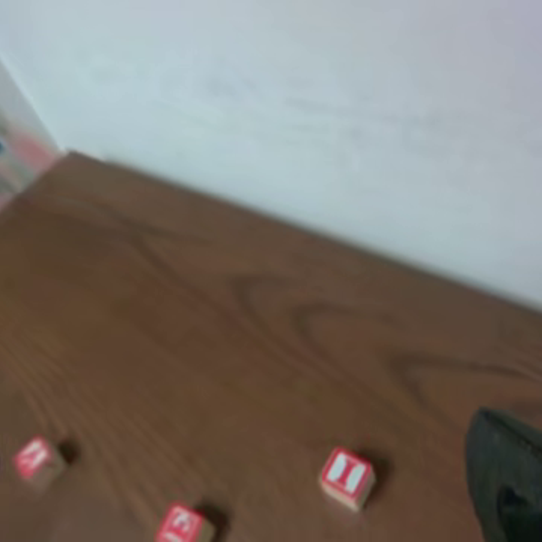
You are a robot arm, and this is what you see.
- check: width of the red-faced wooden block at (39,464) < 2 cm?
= Nope
